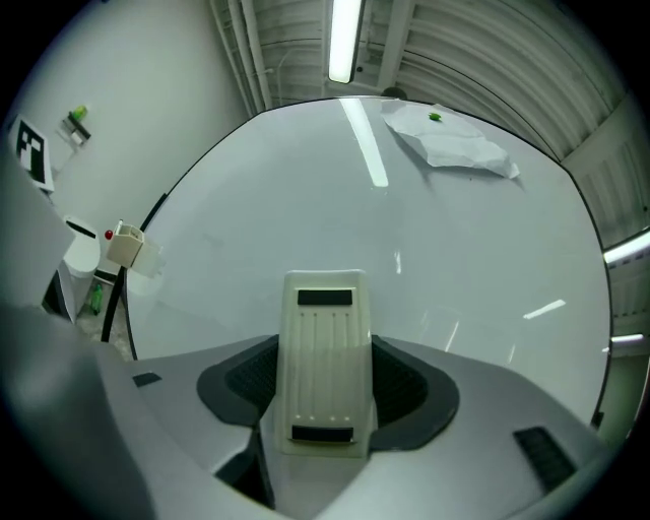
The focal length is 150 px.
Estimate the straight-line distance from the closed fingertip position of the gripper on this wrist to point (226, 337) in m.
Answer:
0.092

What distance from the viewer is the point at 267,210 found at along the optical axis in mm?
182

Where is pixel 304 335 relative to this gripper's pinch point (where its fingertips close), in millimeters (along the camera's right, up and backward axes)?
(-5, 9, 26)

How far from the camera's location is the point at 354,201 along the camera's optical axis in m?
0.157

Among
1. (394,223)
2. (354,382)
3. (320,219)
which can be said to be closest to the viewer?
(354,382)

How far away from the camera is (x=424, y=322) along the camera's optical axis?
96 mm

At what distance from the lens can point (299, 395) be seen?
6.8 centimetres

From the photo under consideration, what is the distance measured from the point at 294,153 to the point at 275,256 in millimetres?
202

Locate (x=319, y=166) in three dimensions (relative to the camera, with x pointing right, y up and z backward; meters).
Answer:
(-0.009, 0.132, -0.201)

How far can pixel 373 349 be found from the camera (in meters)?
0.078

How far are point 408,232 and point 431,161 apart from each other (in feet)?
0.383

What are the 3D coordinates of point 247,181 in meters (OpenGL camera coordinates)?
(-0.136, 0.133, -0.234)

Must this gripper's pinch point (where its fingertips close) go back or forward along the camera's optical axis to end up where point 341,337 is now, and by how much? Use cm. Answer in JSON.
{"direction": "back", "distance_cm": 2.8}

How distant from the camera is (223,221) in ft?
0.653

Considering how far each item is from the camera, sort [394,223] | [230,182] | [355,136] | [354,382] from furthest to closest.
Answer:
[230,182], [355,136], [394,223], [354,382]

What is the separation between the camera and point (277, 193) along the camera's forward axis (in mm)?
193

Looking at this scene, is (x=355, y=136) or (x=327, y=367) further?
(x=355, y=136)

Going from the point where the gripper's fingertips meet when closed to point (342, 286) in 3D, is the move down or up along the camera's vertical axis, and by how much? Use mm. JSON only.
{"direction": "up", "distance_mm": 35}

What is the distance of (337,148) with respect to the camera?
213mm

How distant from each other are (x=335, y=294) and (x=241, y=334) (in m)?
0.100

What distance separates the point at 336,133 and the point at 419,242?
25.8cm

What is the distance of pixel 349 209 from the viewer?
0.153 m

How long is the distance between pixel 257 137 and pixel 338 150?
303mm

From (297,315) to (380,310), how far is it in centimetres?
6.1

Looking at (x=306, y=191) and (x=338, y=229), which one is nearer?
(x=338, y=229)

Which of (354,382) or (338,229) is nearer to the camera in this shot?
(354,382)

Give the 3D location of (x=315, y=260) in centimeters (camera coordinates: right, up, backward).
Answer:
(-0.9, -0.2, -13.7)
